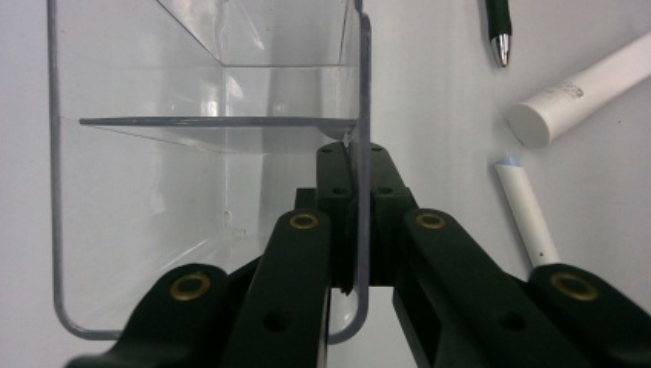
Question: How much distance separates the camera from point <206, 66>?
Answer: About 16.9cm

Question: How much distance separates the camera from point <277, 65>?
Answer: About 19.2cm

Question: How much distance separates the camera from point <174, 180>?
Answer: About 14.4cm

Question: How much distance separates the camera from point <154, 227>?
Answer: About 12.8cm

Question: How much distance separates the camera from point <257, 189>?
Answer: About 19.6cm

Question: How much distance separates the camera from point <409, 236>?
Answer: About 7.0cm

